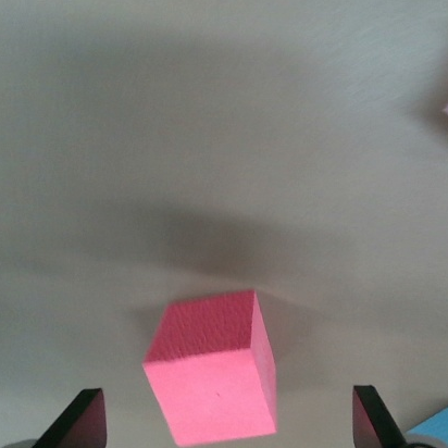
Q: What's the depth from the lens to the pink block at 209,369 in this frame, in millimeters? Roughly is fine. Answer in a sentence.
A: The distance between the lens and the pink block at 209,369 is 224 millimetres.
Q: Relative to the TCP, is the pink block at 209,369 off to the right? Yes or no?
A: No
